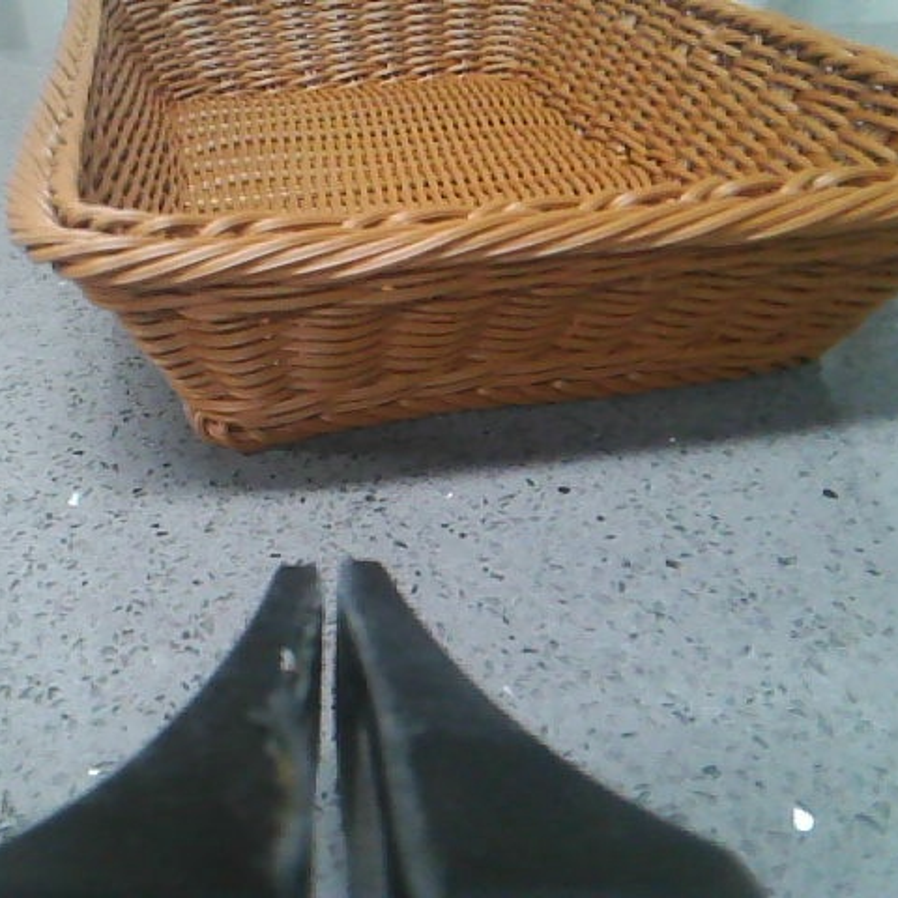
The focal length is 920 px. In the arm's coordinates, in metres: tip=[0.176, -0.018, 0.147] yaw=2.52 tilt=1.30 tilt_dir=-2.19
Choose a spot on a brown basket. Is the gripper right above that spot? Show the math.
Brown basket: at (386, 251)
Where the gripper would land: (313, 852)
Gap right in the picture ≈ 0.012 m
Gap up in the picture ≈ 0.080 m
Picture right, in the arm's axes = (cos(yaw), sin(yaw)) = (cos(2.52), sin(2.52)) = (-0.813, 0.582)
Picture up, in the arm's axes = (-sin(yaw), cos(yaw)) = (-0.582, -0.813)
Move = gap right × picture right + gap up × picture up = 0.012 × (-0.813, 0.582) + 0.080 × (-0.582, -0.813) = (-0.056, -0.058) m
Goal = tip + move = (0.176, -0.018) + (-0.056, -0.058) = (0.120, -0.076) m
Length of the move = √((-0.056)² + (-0.058)²) = 0.081 m
Lined up (within 0.02 m)? 0.081 ≥ 0.02, so no
